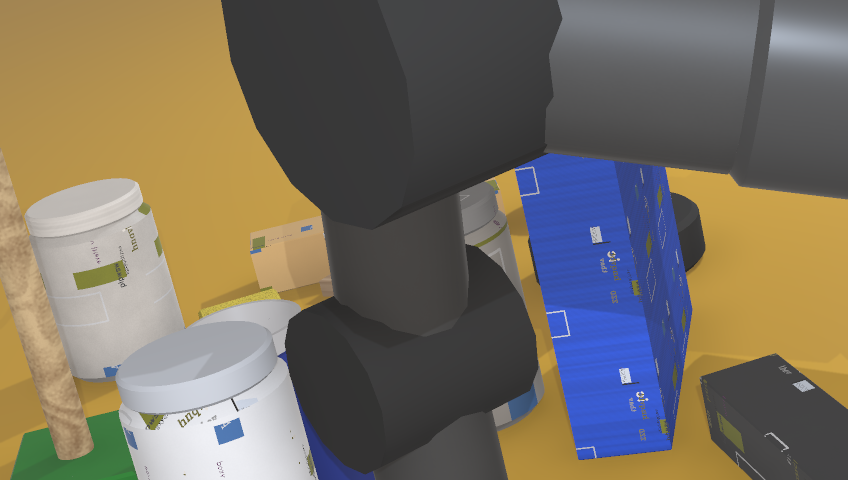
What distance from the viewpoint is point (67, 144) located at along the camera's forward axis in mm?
1998

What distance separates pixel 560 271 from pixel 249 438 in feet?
0.64

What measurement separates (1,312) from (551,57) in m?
1.12

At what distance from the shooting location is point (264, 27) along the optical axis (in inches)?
16.79

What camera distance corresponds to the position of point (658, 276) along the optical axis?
3.290 ft

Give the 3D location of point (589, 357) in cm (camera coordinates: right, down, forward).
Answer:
(8.8, 6.2, 94.6)

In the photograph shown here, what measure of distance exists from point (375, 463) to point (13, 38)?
2.15m

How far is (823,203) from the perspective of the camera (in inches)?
49.78

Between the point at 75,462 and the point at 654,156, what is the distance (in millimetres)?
734

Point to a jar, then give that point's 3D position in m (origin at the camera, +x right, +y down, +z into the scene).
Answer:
(103,274), at (-0.220, 0.024, 1.219)

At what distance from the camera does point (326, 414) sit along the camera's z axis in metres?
0.82

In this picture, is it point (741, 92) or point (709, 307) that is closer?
point (741, 92)

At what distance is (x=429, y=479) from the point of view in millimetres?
809

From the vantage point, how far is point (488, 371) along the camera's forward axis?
2.623 feet

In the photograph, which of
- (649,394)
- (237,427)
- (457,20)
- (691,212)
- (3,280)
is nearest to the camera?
(457,20)

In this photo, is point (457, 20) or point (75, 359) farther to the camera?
point (75, 359)

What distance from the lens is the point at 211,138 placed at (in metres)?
1.87

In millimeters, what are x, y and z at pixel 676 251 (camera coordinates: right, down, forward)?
(156, 7, 1096)
